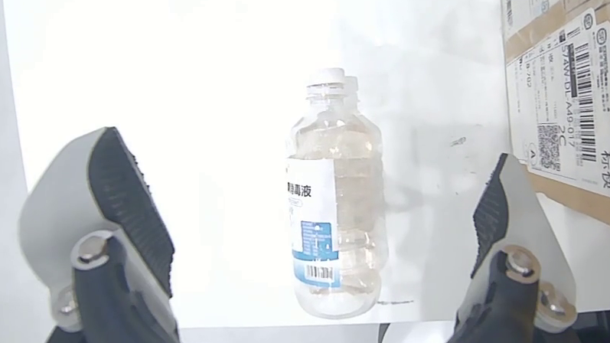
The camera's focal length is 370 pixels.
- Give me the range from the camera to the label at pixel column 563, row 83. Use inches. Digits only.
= 7.5
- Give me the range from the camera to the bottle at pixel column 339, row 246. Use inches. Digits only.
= 9.9
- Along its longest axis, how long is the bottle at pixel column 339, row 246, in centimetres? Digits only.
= 17.8
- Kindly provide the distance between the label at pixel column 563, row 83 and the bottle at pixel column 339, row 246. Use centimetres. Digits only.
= 16.7
